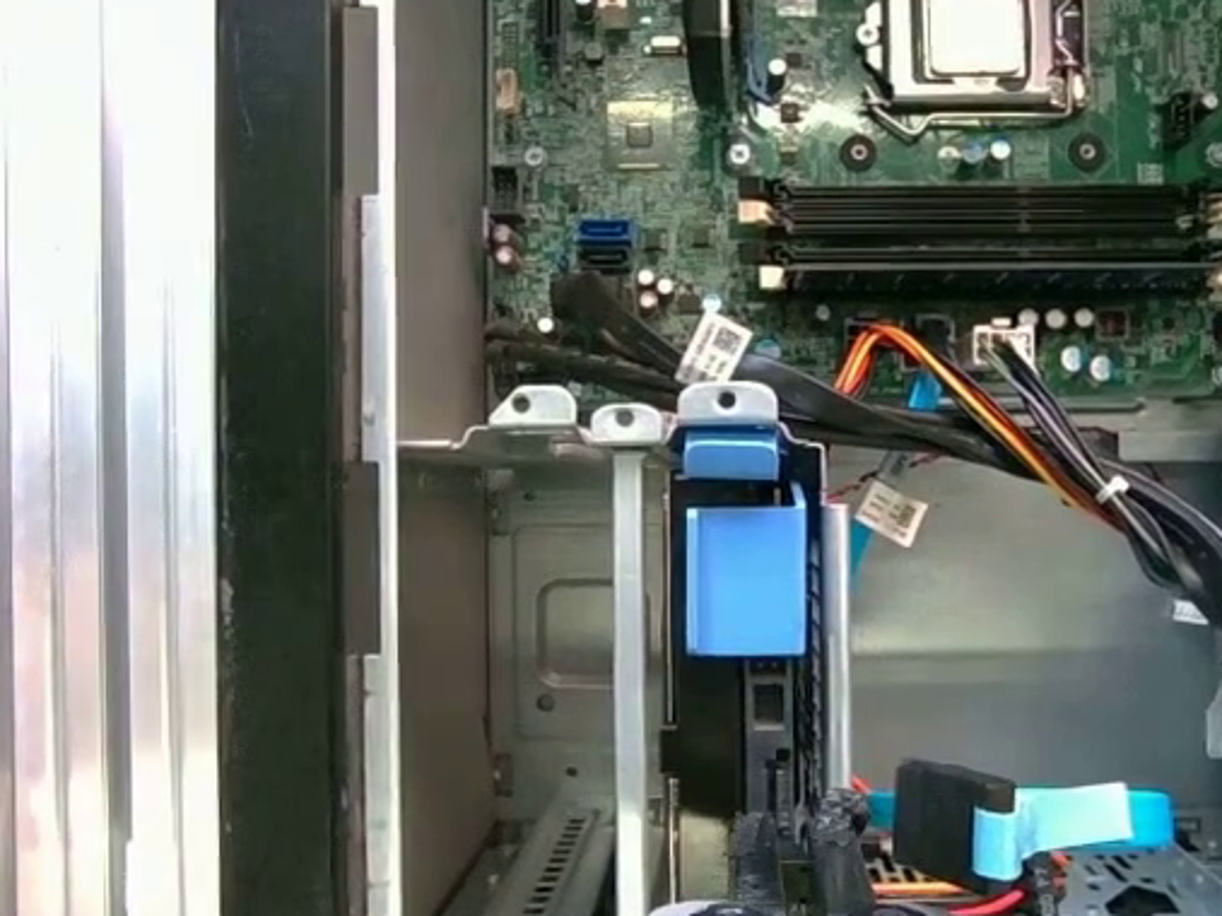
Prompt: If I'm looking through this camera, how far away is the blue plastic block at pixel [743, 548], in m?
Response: 0.167 m

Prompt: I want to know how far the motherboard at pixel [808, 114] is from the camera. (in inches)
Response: 12.1 in

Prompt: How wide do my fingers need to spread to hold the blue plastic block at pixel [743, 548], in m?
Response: 0.021 m

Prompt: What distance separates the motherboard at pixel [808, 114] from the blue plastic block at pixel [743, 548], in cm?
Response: 19.4 cm

